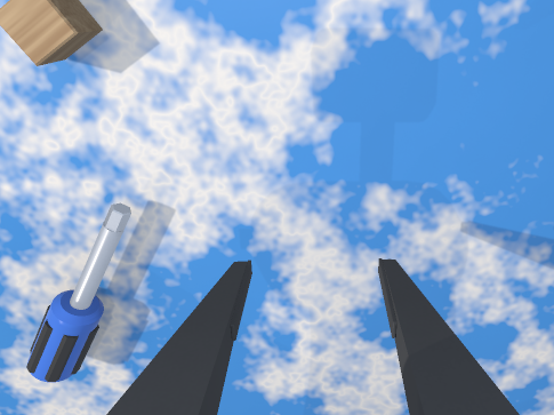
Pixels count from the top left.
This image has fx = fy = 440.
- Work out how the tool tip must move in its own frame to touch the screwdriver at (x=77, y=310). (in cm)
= left by 11 / down by 6 / forward by 6
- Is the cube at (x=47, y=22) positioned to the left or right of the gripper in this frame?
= left
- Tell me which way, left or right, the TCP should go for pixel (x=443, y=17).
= right
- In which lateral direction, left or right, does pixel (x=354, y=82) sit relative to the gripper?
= right
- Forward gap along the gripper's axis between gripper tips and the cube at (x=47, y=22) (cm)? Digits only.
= 6
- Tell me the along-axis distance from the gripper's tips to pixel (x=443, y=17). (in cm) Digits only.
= 8
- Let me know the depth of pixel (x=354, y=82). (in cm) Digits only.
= 19
